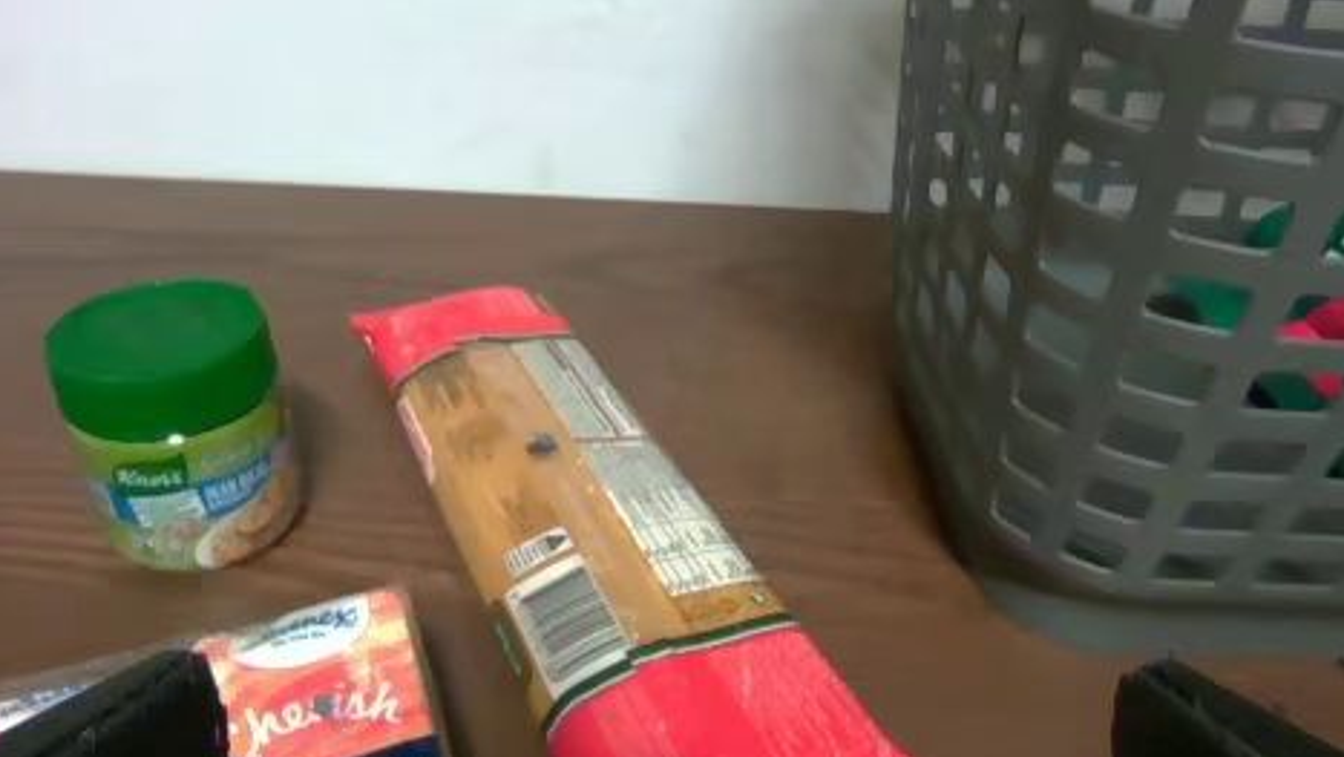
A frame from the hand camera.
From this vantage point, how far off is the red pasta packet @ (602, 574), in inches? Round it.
It's roughly 11 inches from the lens.
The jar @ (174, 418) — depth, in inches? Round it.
It's roughly 11 inches from the lens.
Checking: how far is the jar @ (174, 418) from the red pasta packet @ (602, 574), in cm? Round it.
That's roughly 14 centimeters.
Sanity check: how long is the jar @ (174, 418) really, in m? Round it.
Best guess, 0.10 meters.
